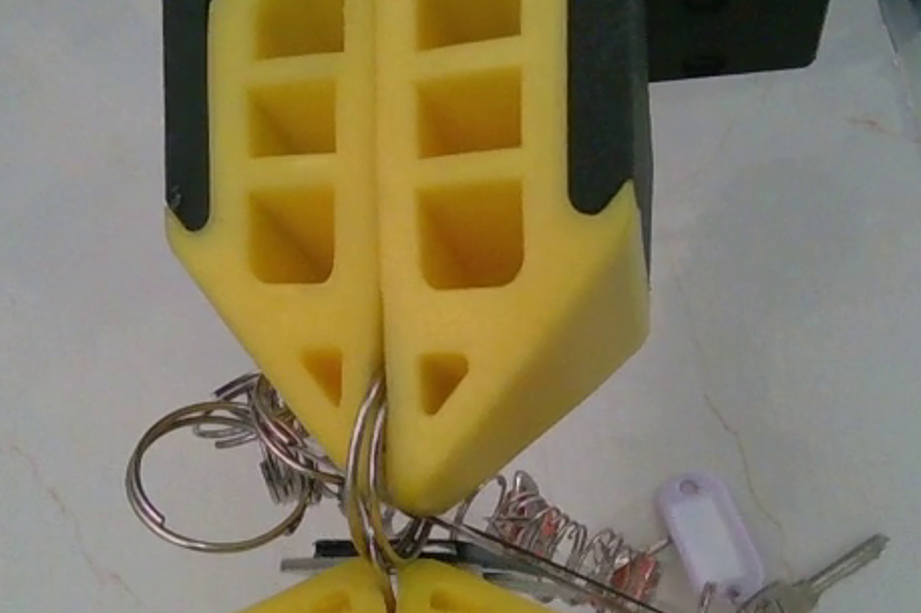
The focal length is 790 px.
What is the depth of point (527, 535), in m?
0.280
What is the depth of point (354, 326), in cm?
8.1
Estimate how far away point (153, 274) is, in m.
0.421
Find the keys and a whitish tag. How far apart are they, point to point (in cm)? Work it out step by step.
Keys: pixel (809, 587), depth: about 24.2 cm
Whitish tag: pixel (708, 535), depth: about 26.0 cm
Difference in the image plane: about 2.6 cm
Depth difference = 26.0 - 24.2 = 1.8 cm
Distance = sqrt(difference in the image plane^2 + depth difference^2) = sqrt(2.6^2 + 1.8^2) = 3.2 cm
